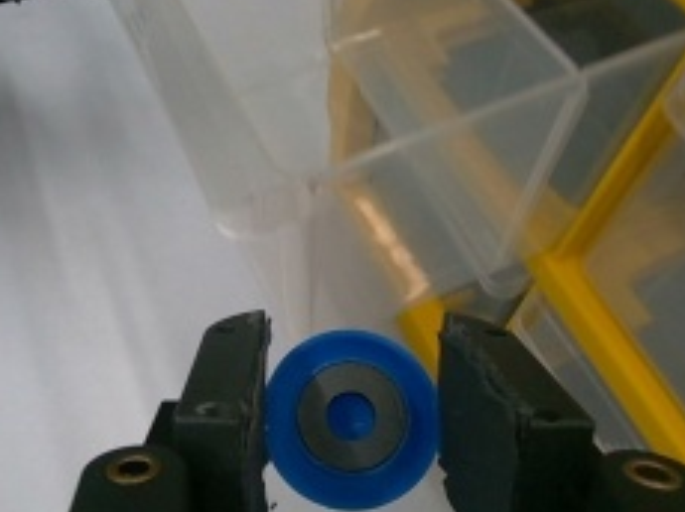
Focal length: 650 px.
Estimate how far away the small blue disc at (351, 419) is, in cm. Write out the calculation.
Real size: about 2.4 cm
Endpoints: (351, 331), (351, 510)
Apparent size = 510 - 331 = 179 px
Depth = focal length * real size / apparent size = 650 * 2.4 / 179 = 8.7 cm
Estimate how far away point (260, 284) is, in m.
0.337
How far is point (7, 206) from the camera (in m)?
0.357
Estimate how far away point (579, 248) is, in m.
0.194
